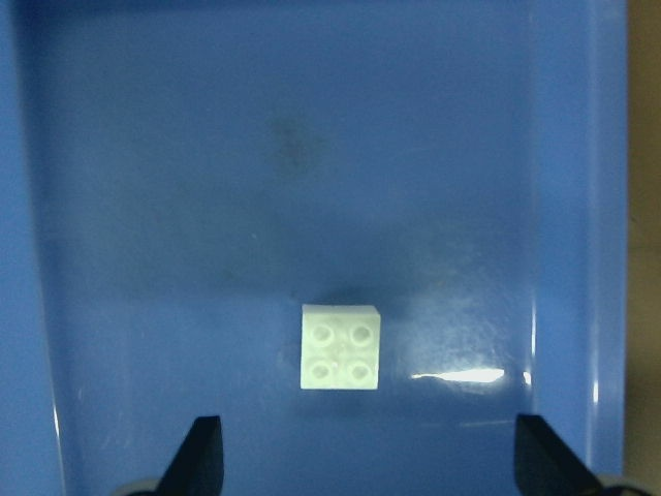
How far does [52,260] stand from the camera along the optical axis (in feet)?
0.679

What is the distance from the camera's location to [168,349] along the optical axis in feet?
0.701

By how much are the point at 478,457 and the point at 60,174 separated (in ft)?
0.746

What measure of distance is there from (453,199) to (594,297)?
6.9cm

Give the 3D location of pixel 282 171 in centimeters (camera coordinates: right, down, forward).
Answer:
(-2.2, -3.4, 20.8)

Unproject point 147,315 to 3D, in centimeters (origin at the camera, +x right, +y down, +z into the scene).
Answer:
(-8.2, 2.9, 21.2)

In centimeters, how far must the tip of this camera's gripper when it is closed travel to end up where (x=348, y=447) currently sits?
7.2

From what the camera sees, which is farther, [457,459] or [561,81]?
[457,459]

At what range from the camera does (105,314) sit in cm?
21.1

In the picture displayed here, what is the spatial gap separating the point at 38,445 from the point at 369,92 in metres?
0.209

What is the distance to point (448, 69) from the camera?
0.207m

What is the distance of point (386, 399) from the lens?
22.1 centimetres

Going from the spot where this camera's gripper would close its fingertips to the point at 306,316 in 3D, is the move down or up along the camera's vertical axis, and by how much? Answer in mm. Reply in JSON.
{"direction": "up", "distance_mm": 30}

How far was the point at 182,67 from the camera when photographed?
20.2 centimetres

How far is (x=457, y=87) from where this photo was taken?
20.8cm

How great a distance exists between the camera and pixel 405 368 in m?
0.220

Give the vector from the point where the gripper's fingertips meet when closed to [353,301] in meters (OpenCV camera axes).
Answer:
(-0.003, -0.034, 0.055)

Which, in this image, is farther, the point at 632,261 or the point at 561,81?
the point at 632,261

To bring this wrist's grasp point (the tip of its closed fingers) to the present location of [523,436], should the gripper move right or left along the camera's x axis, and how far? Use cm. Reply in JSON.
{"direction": "right", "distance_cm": 4.3}

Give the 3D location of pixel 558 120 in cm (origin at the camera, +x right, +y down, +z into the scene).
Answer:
(9.5, -5.5, 20.1)

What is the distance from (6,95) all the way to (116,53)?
4.7 centimetres

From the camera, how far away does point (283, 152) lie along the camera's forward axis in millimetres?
207

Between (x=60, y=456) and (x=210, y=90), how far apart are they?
0.176 m

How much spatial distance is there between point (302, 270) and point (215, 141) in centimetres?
6.7

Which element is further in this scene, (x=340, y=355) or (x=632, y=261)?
(x=632, y=261)
